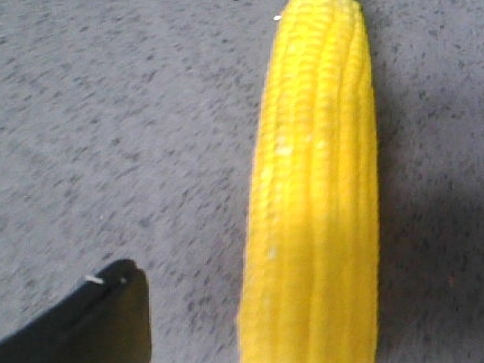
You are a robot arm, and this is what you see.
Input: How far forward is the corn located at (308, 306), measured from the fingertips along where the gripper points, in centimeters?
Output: Something like 5.8 centimeters.
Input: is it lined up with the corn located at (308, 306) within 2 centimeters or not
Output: Nope
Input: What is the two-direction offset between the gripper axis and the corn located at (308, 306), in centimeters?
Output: Shift 0.6 centimeters to the left and 4.6 centimeters down.
